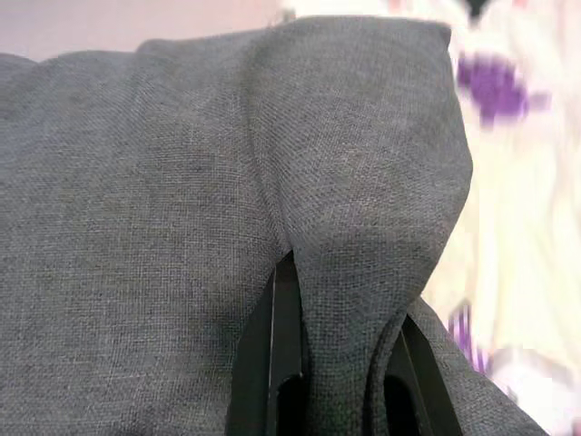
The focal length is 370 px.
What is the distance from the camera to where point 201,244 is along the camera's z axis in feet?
0.341

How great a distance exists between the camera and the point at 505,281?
313mm

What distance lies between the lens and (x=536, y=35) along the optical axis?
1.599ft

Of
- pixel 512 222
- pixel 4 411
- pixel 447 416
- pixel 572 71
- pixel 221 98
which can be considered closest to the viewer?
pixel 447 416

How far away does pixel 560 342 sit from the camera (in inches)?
11.33

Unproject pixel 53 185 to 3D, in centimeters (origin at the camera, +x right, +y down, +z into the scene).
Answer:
(-7.4, -0.8, 11.3)

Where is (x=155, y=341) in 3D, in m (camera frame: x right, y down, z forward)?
(-0.035, 0.033, 0.094)

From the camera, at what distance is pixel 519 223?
1.120 ft

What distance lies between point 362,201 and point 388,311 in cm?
2.4

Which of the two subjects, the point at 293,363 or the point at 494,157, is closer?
the point at 293,363

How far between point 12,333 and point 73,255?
2.4cm

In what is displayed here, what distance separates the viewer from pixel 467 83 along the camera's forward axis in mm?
447

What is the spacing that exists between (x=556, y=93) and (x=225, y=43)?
460 mm

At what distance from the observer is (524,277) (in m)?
0.315

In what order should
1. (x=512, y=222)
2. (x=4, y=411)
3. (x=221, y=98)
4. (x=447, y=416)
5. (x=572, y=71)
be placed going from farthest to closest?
(x=572, y=71), (x=512, y=222), (x=221, y=98), (x=4, y=411), (x=447, y=416)

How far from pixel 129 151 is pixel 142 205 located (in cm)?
2.1

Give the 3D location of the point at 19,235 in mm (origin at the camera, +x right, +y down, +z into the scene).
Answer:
(-79, 7, 106)

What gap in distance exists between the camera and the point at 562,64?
18.10 inches

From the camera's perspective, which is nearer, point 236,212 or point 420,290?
point 420,290

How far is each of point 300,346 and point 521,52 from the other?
55.5 centimetres

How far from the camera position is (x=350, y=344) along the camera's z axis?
0.070 metres

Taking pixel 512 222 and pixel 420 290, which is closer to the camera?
pixel 420 290

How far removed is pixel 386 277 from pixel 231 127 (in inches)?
2.82
